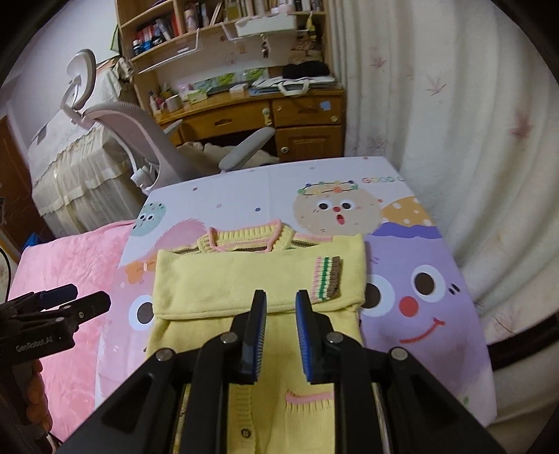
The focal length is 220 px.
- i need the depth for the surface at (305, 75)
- Approximately 0.815 m.
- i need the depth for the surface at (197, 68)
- Approximately 1.047 m.
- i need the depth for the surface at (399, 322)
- Approximately 0.252 m.
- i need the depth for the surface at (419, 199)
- Approximately 0.463 m.
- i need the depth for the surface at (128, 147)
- Approximately 0.629 m.
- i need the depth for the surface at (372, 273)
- Approximately 0.307 m.
